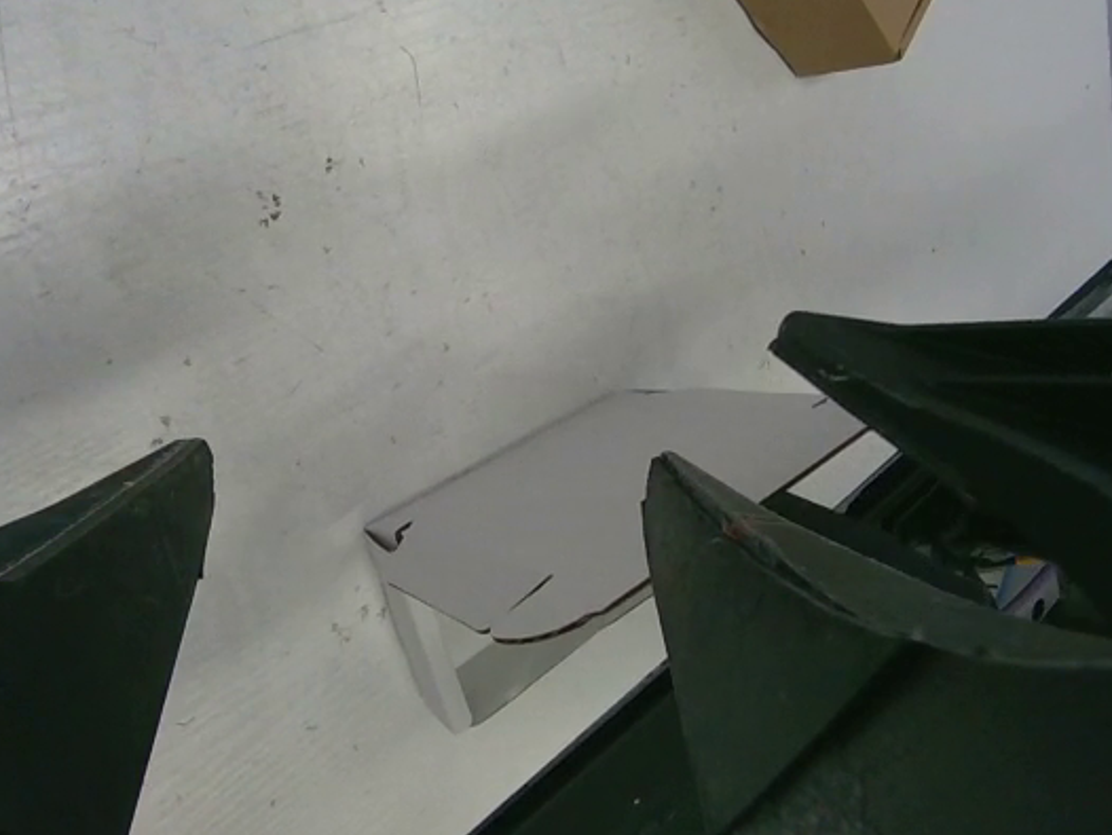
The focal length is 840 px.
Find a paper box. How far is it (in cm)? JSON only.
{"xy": [510, 561], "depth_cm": 23.2}
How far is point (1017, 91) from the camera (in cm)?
52.1
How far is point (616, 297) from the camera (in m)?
0.355
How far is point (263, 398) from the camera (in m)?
0.275
